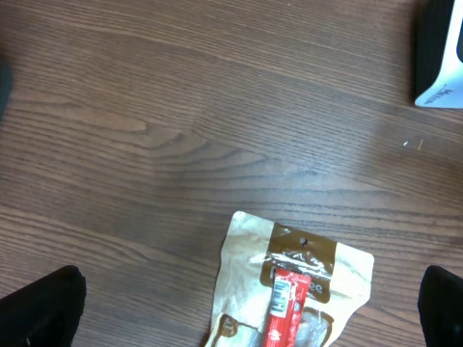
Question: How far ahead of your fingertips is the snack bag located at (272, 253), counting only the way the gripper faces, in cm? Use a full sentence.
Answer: The approach-axis offset between the TCP and the snack bag located at (272, 253) is 17.5 cm.

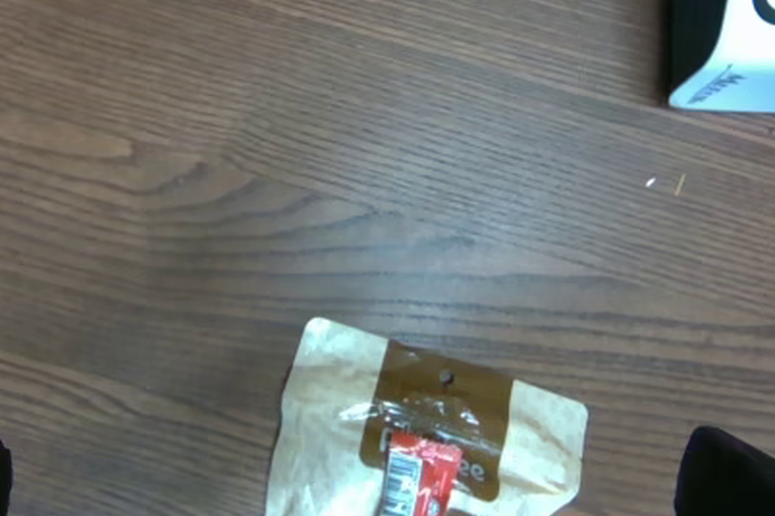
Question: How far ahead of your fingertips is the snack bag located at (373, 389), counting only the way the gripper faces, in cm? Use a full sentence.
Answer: The approach-axis offset between the TCP and the snack bag located at (373, 389) is 18.2 cm.

